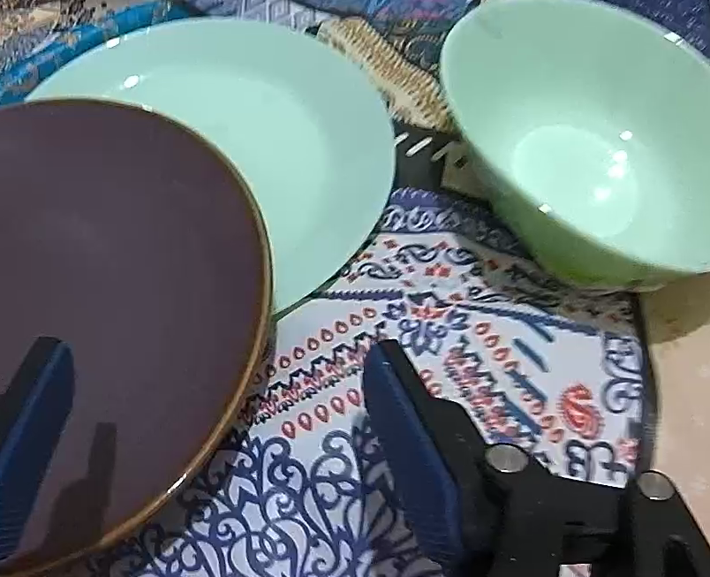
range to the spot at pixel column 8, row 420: 7.5 centimetres.
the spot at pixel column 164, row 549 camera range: 13.8 centimetres.
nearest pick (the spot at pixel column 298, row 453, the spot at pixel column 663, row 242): The spot at pixel column 298, row 453.
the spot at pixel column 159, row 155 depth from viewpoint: 18.6 centimetres.
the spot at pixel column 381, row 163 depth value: 21.2 centimetres.
